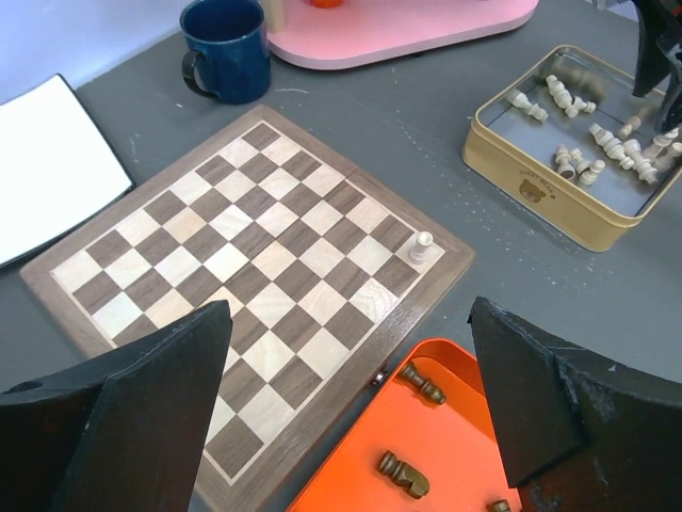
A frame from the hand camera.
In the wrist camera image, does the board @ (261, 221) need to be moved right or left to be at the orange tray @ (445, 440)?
right
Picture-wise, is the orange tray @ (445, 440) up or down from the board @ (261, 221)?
down
